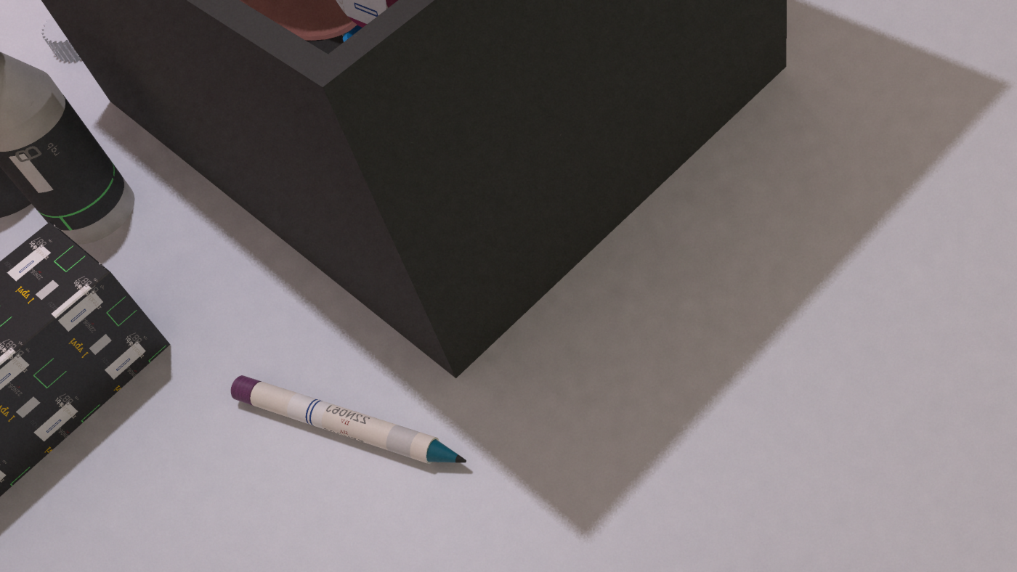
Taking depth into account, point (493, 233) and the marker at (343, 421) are 13 cm apart.
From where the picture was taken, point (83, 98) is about 81 cm away.
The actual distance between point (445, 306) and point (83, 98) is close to 43 cm.
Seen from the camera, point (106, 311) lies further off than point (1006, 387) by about 8 cm.
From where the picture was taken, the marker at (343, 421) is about 57 cm away.
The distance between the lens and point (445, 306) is 54 cm.
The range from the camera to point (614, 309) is 59 cm.
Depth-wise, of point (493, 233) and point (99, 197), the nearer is point (493, 233).
